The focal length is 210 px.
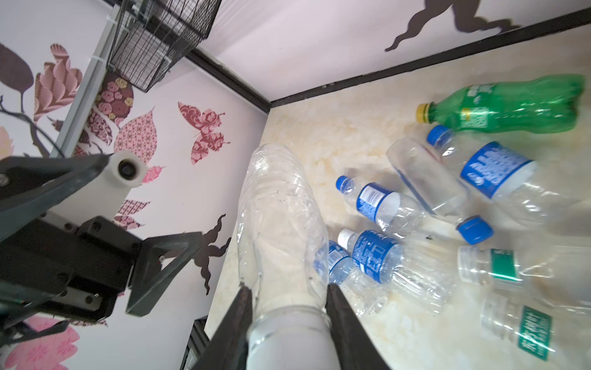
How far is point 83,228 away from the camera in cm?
18.0

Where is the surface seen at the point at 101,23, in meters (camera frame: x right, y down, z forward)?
(-0.454, -0.353, 0.464)

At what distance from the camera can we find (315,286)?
0.283 ft

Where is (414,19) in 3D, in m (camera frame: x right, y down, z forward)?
(0.212, -0.277, 0.373)

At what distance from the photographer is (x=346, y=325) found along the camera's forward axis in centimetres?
7.1

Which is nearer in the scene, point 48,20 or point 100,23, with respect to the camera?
point 48,20

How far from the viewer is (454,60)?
0.381 meters

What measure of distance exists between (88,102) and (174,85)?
0.660 feet

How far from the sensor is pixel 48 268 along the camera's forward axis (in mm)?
144

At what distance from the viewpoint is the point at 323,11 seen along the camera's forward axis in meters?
0.403

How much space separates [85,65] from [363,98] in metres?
0.639

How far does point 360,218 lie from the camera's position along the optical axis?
407 millimetres

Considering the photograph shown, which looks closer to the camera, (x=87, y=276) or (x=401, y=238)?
(x=87, y=276)

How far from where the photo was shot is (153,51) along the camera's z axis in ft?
1.714

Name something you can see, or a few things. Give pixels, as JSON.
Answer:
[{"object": "clear bottle", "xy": [277, 218]}]

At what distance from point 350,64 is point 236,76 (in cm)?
38.3

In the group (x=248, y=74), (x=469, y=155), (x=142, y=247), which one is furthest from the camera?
(x=248, y=74)

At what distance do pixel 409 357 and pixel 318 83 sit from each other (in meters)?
0.586
